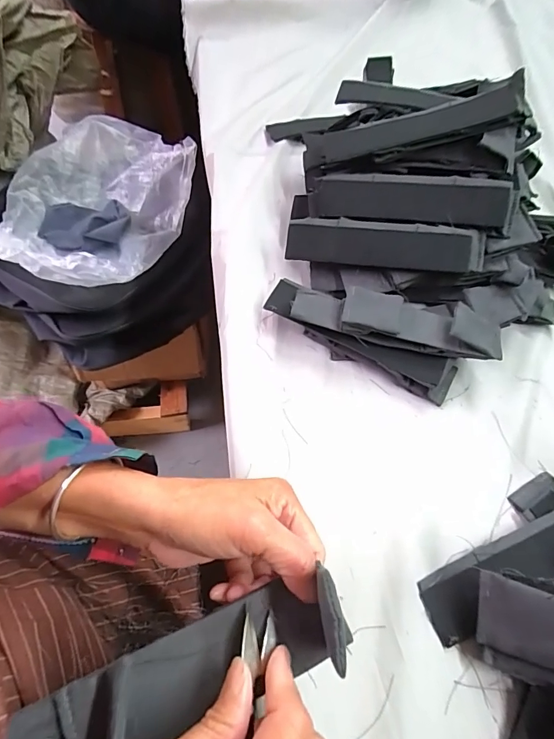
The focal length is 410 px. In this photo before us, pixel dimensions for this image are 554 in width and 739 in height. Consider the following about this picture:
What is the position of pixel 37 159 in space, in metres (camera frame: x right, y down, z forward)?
(-0.487, -0.426, 0.872)

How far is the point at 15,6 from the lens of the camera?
0.855m

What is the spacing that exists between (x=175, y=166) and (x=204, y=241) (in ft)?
0.499

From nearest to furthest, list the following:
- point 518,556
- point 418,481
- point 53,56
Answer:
point 518,556, point 418,481, point 53,56

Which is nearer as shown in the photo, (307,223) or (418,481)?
(418,481)

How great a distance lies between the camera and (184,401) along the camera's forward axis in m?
1.077

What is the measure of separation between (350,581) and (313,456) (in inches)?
4.08

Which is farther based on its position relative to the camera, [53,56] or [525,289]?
[53,56]

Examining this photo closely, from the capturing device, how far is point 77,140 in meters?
0.909

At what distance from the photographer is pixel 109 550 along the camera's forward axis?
12.94 inches

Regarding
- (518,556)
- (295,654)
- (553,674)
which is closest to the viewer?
(295,654)

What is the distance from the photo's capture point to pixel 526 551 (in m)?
0.307

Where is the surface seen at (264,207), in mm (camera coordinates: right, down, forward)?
(-15, -211, 551)

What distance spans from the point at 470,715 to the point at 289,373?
290 millimetres

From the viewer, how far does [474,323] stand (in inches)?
15.28

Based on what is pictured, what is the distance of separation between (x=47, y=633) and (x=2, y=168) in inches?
41.35

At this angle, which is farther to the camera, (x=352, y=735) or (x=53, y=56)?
(x=53, y=56)

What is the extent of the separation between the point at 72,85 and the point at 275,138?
29.92 inches

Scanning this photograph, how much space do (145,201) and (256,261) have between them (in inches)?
20.81

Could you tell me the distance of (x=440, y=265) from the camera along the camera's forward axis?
41.7 centimetres

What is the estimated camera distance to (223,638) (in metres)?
0.213

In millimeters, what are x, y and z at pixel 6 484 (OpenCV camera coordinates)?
(-154, 66, 236)

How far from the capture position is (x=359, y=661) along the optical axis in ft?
0.898
